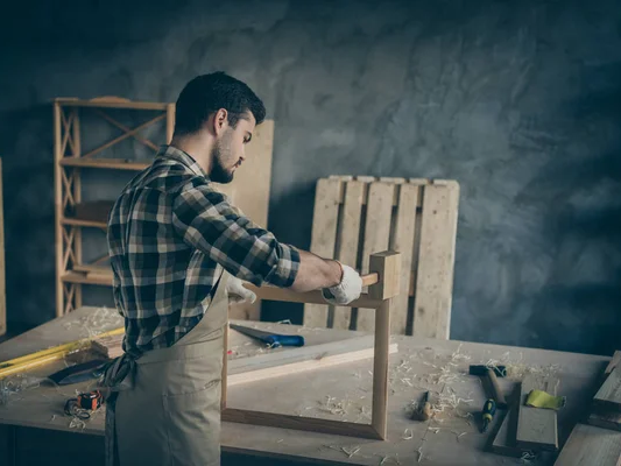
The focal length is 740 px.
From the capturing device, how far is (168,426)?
230 centimetres

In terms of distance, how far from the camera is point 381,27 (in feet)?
18.5

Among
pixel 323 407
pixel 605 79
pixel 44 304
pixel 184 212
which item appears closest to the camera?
pixel 184 212

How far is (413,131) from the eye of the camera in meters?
5.66

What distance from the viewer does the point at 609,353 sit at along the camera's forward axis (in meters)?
5.42

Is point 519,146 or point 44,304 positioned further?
point 44,304

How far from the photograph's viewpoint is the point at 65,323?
3.86 metres

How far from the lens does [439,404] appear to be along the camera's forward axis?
9.43ft

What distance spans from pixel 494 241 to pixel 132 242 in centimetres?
388

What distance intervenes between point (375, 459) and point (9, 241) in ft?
16.6

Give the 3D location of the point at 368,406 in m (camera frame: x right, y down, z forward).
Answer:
(0.23, 0.67, 2.87)

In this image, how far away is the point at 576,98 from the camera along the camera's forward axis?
17.5 feet

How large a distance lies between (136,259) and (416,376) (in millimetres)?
1486

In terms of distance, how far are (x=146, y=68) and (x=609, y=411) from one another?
4633 mm

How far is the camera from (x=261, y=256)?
2.13 m

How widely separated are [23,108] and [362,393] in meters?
4.65

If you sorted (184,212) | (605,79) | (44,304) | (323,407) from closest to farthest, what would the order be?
(184,212), (323,407), (605,79), (44,304)

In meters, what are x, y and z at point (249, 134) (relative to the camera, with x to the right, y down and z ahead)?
(-0.21, -0.35, 2.60)

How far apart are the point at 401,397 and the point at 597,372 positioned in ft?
3.26

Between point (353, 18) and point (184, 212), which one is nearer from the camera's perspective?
point (184, 212)

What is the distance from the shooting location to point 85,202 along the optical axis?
6220mm

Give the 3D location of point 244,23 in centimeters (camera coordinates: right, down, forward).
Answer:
(-53, -166, 589)

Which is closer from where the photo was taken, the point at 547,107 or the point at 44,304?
the point at 547,107
